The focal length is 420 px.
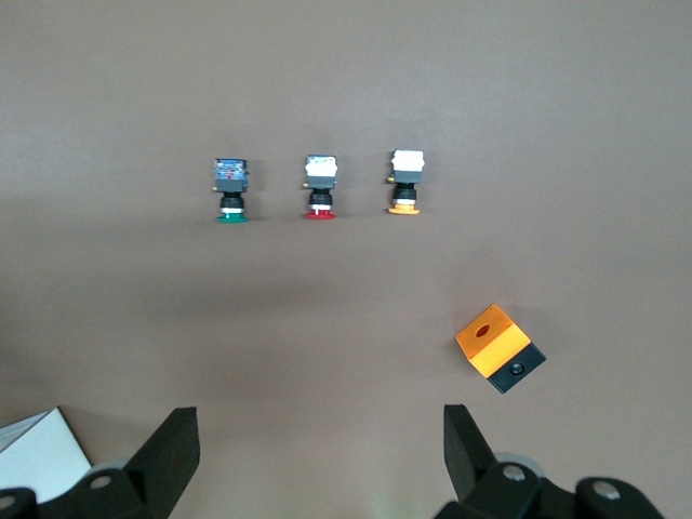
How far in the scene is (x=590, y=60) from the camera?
19.60 inches

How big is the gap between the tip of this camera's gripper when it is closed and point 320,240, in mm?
401

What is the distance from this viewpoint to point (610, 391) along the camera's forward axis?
60.0 centimetres

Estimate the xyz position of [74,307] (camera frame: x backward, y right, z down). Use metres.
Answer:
(-0.579, -0.383, 0.065)

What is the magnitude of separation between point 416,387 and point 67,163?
55.8cm

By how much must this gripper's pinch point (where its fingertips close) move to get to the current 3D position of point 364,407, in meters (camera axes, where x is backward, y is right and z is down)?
(-0.447, 0.035, 0.154)

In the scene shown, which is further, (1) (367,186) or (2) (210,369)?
(2) (210,369)

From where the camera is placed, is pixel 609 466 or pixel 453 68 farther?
pixel 609 466

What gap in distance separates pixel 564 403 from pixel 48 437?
734 millimetres

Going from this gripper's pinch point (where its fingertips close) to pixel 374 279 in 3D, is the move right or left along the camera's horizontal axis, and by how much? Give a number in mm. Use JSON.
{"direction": "right", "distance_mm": 46}

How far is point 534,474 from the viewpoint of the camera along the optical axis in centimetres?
10.1

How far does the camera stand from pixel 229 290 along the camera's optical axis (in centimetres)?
57.1

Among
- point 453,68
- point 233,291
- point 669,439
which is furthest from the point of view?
point 669,439

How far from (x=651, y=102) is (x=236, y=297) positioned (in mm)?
583

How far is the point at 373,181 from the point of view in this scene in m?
0.54

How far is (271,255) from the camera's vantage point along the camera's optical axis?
1.836ft

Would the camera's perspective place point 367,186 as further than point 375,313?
No

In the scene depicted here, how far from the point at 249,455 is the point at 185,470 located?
0.55m

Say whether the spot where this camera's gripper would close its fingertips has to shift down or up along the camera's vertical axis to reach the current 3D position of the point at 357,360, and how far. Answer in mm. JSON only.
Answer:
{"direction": "down", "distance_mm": 81}

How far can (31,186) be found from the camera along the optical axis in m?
0.54

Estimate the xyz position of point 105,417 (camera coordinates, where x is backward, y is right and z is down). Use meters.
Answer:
(-0.618, -0.363, 0.234)

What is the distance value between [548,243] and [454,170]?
16.1cm

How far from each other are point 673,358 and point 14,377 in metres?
0.94

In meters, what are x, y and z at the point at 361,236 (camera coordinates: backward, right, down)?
(-0.553, 0.017, -0.033)

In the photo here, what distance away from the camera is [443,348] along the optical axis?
0.59 metres

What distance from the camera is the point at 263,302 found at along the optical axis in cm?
57.5

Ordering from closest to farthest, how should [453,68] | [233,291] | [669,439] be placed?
1. [453,68]
2. [233,291]
3. [669,439]
